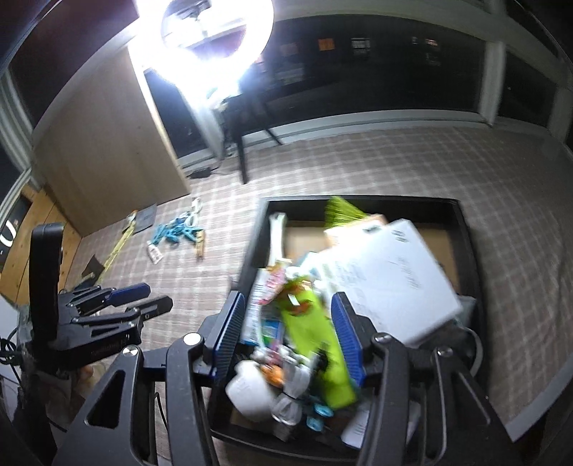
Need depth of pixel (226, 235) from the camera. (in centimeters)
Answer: 39.2 centimetres
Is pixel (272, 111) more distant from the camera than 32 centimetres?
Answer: yes
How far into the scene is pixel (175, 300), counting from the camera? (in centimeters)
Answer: 33.7 centimetres
